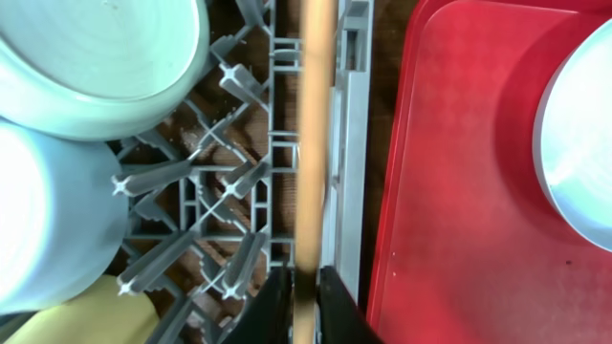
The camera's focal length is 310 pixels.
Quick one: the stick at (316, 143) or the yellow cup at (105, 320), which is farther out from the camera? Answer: The yellow cup.
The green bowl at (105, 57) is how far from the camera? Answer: 13.3 cm.
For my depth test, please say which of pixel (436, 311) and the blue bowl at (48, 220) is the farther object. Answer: Pixel (436, 311).
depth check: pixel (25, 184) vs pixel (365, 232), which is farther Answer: Pixel (365, 232).
